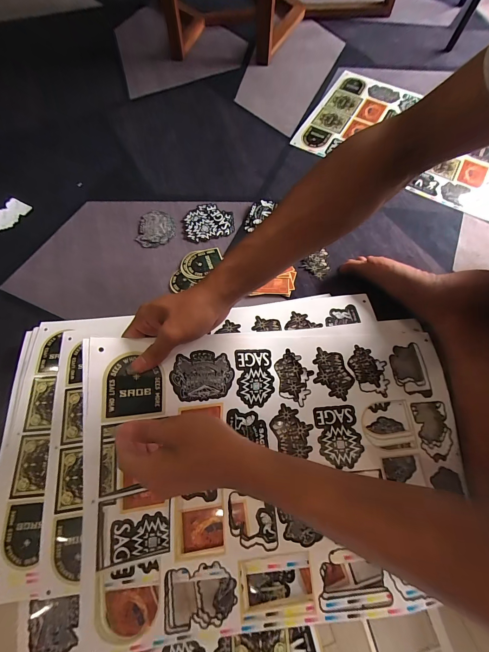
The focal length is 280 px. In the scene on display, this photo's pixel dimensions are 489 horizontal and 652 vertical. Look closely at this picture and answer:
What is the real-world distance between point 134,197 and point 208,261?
22.0cm

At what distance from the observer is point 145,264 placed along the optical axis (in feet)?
1.677

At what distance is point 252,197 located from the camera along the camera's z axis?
1.836 feet

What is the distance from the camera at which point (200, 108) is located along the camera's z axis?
0.623 m

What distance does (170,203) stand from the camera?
556mm

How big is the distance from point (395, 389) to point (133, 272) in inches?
18.59

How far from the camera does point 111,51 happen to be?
705 mm

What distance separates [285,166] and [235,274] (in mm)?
442

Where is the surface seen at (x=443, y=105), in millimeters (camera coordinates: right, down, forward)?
(184, -203, 254)

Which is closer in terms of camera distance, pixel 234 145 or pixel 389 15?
pixel 234 145

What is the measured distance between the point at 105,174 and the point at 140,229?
0.171m

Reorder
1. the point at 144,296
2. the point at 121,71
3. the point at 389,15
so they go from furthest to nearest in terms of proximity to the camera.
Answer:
1. the point at 389,15
2. the point at 121,71
3. the point at 144,296

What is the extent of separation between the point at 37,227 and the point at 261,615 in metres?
0.717

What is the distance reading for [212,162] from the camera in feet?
1.923

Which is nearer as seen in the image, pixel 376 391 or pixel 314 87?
pixel 376 391

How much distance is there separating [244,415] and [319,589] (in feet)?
0.677

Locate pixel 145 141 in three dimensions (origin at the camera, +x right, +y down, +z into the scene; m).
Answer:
(-0.212, -0.395, 0.591)

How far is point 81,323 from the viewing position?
1.419 feet

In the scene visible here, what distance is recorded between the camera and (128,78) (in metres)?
0.686

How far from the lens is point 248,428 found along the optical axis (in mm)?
360

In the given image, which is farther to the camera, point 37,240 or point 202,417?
point 37,240

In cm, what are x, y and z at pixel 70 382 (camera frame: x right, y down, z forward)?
(-24.5, 8.0, 39.0)

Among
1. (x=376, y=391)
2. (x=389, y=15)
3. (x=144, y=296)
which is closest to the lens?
(x=376, y=391)
